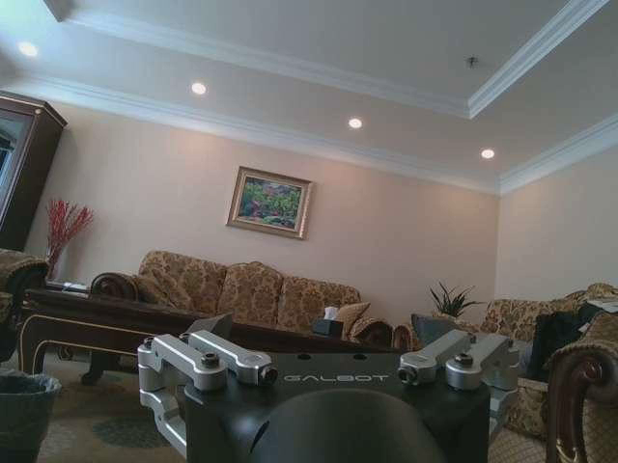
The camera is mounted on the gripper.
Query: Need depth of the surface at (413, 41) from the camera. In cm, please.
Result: 264.5 centimeters
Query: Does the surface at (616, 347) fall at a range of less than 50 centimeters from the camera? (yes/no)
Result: No
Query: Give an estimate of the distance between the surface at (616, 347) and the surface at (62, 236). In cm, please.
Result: 383.3 centimeters
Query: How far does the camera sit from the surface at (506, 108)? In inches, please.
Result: 118.8 inches
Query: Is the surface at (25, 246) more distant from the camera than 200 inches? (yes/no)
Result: No
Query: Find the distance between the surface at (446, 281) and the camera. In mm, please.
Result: 3911 millimeters
